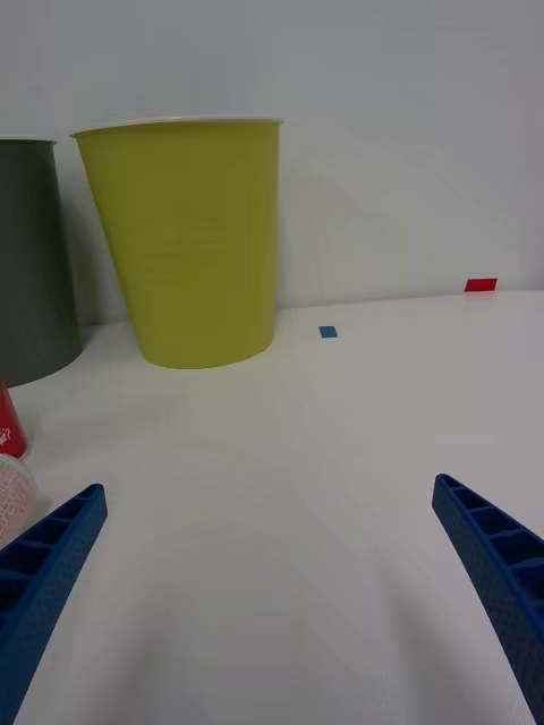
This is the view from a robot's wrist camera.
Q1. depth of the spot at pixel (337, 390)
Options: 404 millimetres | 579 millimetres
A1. 404 millimetres

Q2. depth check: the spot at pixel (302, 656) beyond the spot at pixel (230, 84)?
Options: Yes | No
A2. No

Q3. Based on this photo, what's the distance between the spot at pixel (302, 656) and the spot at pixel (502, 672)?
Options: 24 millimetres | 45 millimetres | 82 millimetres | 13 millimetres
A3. 82 millimetres

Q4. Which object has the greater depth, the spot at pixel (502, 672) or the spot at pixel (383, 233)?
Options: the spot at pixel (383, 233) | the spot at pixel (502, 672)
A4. the spot at pixel (383, 233)

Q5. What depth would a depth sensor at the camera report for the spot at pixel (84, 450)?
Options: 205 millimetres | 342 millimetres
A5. 342 millimetres

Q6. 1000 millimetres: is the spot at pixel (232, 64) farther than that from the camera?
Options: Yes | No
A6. No

